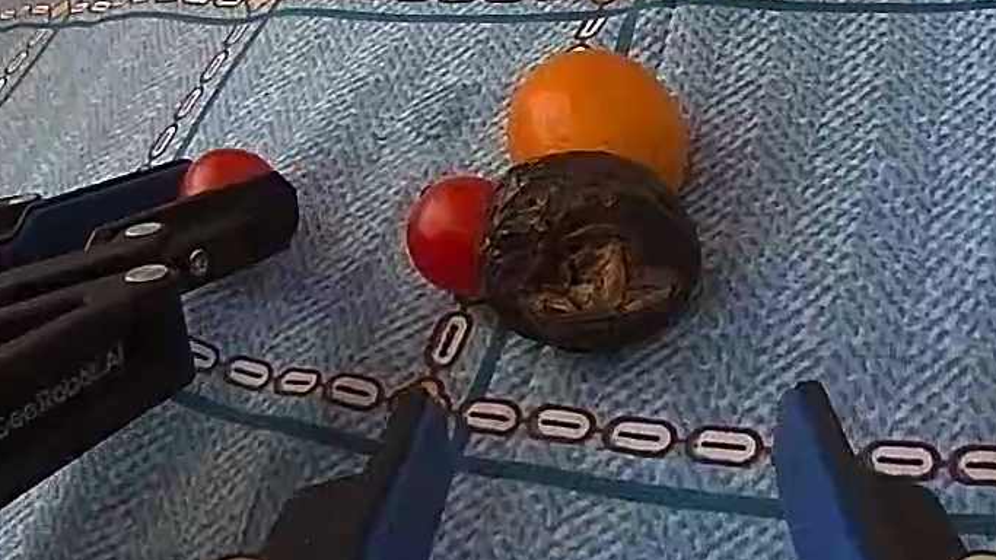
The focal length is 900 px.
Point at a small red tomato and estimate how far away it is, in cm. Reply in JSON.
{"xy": [454, 212], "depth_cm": 18.2}
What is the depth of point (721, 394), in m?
0.164
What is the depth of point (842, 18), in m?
0.222
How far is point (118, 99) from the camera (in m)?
0.275
